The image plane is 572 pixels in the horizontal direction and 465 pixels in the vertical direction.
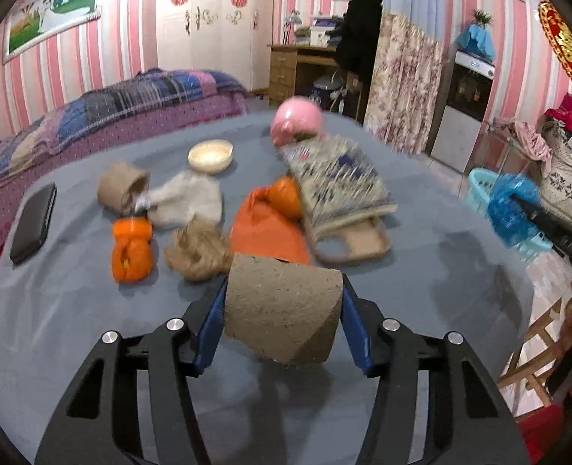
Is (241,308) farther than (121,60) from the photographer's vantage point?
No

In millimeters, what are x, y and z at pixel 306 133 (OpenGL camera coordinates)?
(27, 129, -285)

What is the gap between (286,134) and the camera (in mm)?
295

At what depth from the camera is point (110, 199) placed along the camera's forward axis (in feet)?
0.678

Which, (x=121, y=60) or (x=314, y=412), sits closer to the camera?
(x=314, y=412)

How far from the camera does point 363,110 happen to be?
168.2 cm

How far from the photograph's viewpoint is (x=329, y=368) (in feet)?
0.434

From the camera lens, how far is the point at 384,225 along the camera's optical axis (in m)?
0.233

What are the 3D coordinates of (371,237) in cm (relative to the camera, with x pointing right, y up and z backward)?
(8.3, -0.5, -21.5)

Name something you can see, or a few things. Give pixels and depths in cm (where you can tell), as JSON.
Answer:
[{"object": "grey-blue table", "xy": [76, 322]}, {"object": "pale crumpled tissue", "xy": [187, 202], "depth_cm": 22.4}, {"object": "wooden stool", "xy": [532, 367]}, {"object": "brown cardboard tube", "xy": [282, 315], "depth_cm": 10.1}, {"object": "orange plastic bag", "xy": [265, 232], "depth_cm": 20.7}]

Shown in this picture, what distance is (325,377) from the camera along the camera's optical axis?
127 millimetres

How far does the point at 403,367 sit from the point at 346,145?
25.6 centimetres

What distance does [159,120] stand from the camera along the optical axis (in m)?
0.879

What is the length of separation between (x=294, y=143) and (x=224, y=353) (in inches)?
10.11

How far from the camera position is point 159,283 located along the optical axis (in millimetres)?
169

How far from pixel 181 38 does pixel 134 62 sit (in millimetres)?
753

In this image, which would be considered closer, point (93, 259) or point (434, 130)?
point (93, 259)

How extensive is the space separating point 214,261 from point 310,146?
0.182 meters
